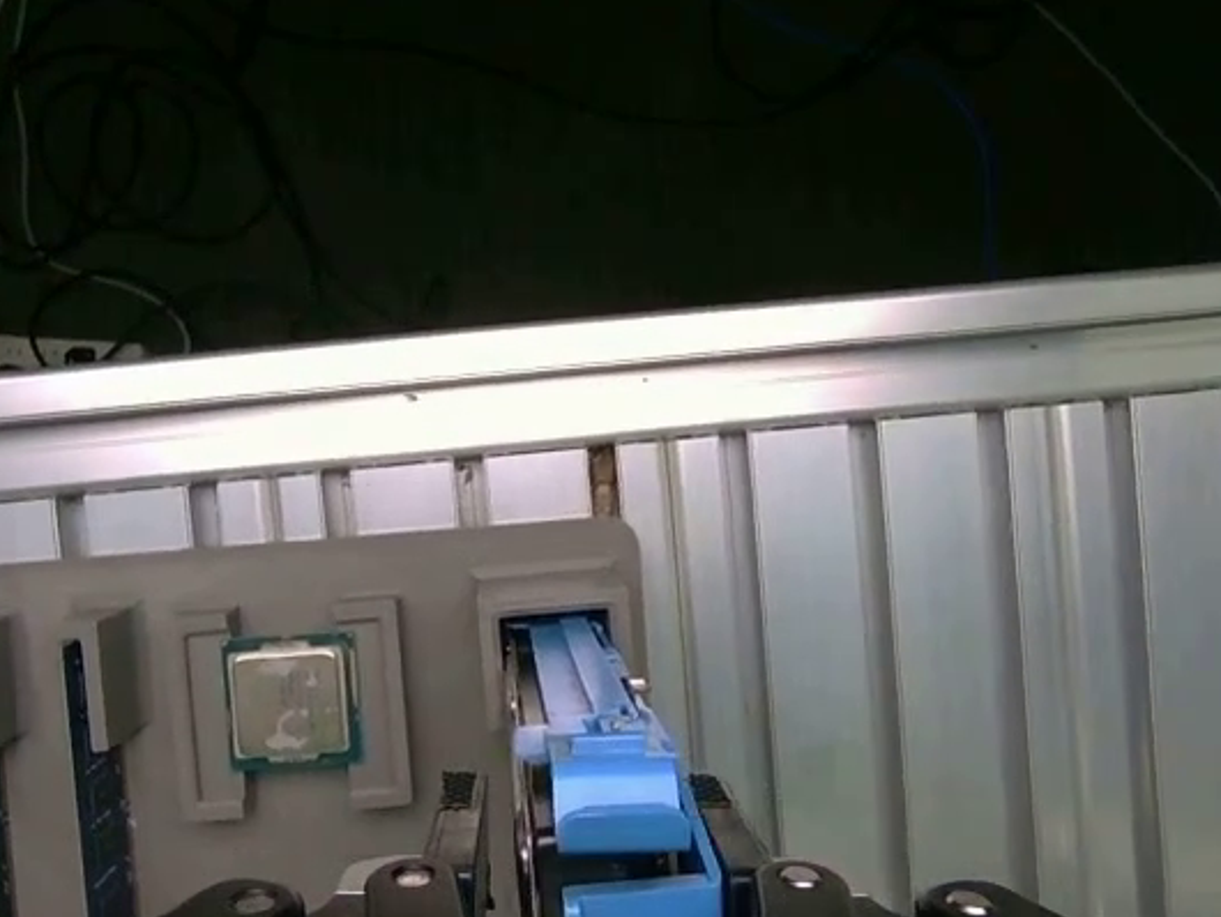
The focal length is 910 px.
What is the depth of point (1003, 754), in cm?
28.1
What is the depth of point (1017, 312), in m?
0.276
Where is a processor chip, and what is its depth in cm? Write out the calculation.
Position in the image: (293, 715)
Endpoints: (287, 642), (295, 766)
Span in pixels = √((295 − 287)² + (766 − 642)²) = 124 px
Real span ≈ 3.5 cm
Distance from the camera = focal length × real span / span in pixels = 910 × 3.5 / 124 = 25.7 cm
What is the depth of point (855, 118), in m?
1.111
